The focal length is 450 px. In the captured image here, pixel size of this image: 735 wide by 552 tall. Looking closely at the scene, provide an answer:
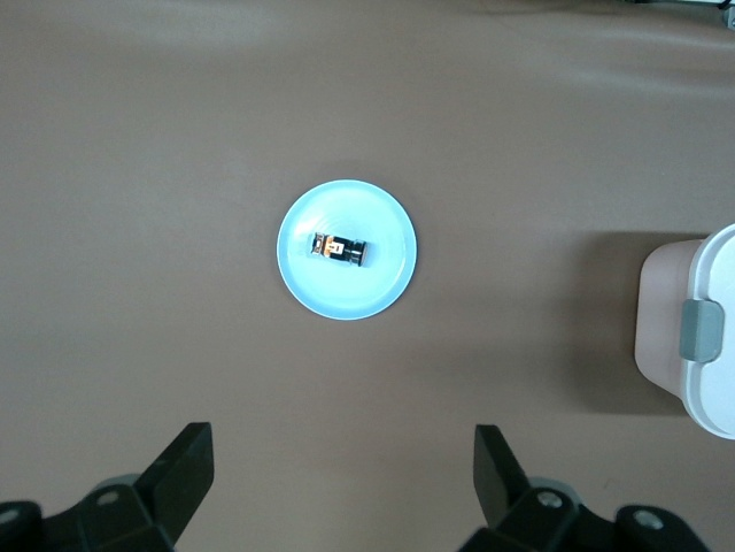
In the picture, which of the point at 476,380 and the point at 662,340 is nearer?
the point at 662,340

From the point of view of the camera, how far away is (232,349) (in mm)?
619

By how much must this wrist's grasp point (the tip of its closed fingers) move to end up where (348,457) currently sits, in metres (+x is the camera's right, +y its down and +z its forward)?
(-0.022, 0.187, 0.465)

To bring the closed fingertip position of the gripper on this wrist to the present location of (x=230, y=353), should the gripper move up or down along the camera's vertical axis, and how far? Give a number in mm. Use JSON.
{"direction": "down", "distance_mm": 39}

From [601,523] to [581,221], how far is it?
1.893 feet

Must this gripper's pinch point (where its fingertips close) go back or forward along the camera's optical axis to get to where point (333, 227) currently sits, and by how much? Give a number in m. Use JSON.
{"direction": "forward", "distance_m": 0.440}

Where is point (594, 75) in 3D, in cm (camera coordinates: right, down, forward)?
(30.2, -27.9, 59.8)

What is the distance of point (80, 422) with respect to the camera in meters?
0.624

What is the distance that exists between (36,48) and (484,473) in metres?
0.757

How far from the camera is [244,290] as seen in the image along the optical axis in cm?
61.4

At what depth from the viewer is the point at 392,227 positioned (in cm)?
60.3

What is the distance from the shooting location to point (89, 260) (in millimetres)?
610

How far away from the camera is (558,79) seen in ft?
1.963

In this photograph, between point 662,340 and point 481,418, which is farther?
point 481,418

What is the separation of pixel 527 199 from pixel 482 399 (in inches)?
11.21

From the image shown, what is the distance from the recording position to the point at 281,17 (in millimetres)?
590

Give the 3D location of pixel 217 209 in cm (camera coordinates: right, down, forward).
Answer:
(-21.0, -9.7, 60.7)

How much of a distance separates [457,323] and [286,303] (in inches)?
9.40

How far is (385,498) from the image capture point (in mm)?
634

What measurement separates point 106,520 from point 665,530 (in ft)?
0.391

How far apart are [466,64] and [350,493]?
0.616m

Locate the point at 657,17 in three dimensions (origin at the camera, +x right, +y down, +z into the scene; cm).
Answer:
(38.5, -35.4, 59.4)

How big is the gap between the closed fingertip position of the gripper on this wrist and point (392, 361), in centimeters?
46.2

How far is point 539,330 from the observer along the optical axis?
620mm
